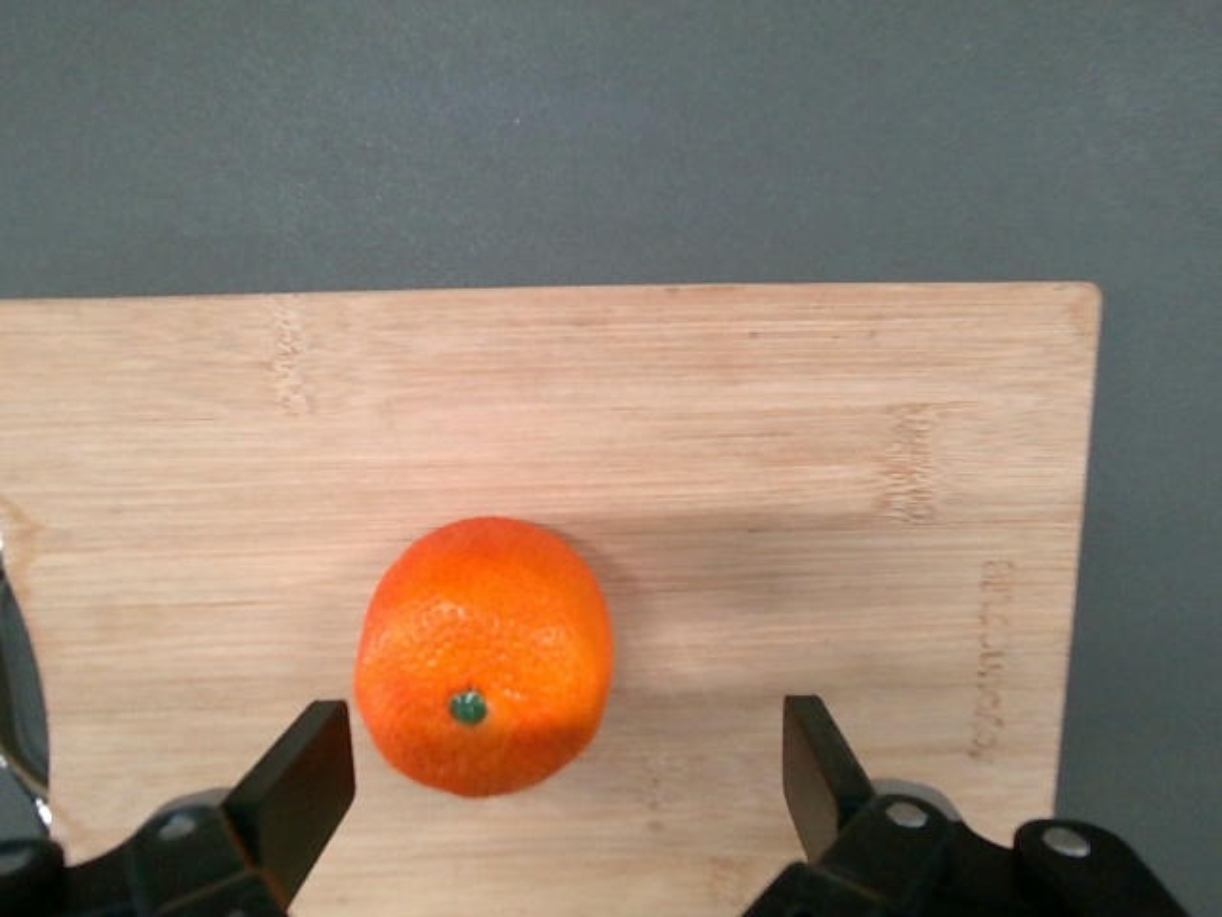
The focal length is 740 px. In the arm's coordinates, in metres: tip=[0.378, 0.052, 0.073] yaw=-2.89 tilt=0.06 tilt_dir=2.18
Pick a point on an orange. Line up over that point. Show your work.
Orange: pixel (485, 654)
Going straight down, the gripper lands at: (573, 714)
Error right in the image: about -0.021 m
Error up in the image: about 0.017 m
Image right, in the arm's axes = (cos(yaw), sin(yaw)) = (cos(-2.89), sin(-2.89)) = (-0.969, -0.249)
Image up, in the arm's axes = (-sin(yaw), cos(yaw)) = (0.249, -0.969)
Move = error right * image right + error up * image up = -0.021 * (-0.969, -0.249) + 0.017 * (0.249, -0.969) = (0.025, -0.011) m
New position = tip + move = (0.378, 0.052) + (0.025, -0.011) = (0.403, 0.041) m
Distance to move = sqrt(0.025^2 + (-0.011)^2) = 0.027 m
Lined up before moving (within 0.02 m)? 0.027 >= 0.02, so no
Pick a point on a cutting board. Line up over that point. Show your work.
Cutting board: pixel (816, 486)
Going straight down, the gripper lands at: (573, 714)
Error right in the image: about 0.073 m
Error up in the image: about 0.045 m
Image right, in the arm's axes = (cos(yaw), sin(yaw)) = (cos(-2.89), sin(-2.89)) = (-0.969, -0.249)
Image up, in the arm's axes = (-sin(yaw), cos(yaw)) = (0.249, -0.969)
Move = error right * image right + error up * image up = 0.073 * (-0.969, -0.249) + 0.045 * (0.249, -0.969) = (-0.060, -0.062) m
New position = tip + move = (0.378, 0.052) + (-0.060, -0.062) = (0.318, -0.010) m
Distance to move = sqrt((-0.060)^2 + (-0.062)^2) = 0.086 m
Lined up before moving (within 0.02 m)? 0.086 >= 0.02, so no
